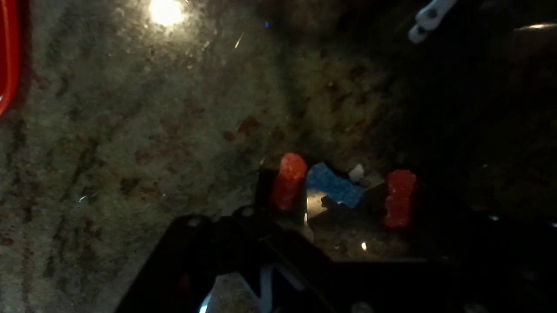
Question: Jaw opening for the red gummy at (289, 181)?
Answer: 0.5 in

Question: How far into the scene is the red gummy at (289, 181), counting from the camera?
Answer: 6.3 in

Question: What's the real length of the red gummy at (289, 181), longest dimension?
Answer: 1.2 in

